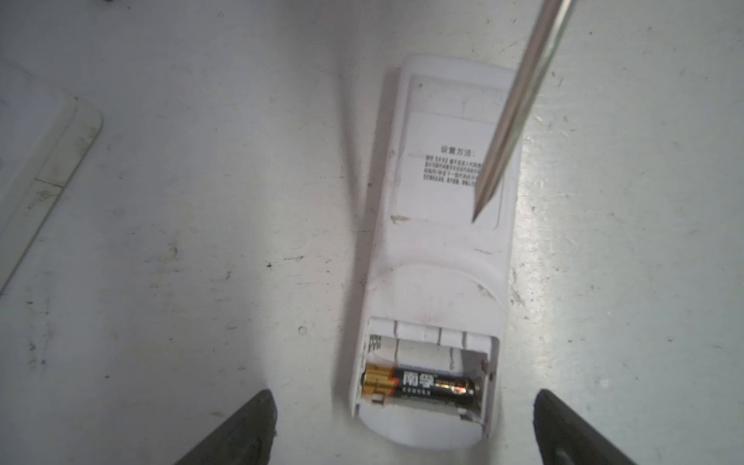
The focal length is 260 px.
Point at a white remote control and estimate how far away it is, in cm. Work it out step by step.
Location: (439, 249)
Edge pixels: (371, 246), (510, 261)
Apparent size = √((510 − 371)² + (261 − 246)²) = 140 px
True size ≈ 5.3 cm
Depth = focal length × true size ÷ apparent size = 260 × 5.3 ÷ 140 = 9.8 cm
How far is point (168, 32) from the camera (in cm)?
12.5
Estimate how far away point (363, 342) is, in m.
0.101
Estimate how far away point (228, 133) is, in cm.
12.1
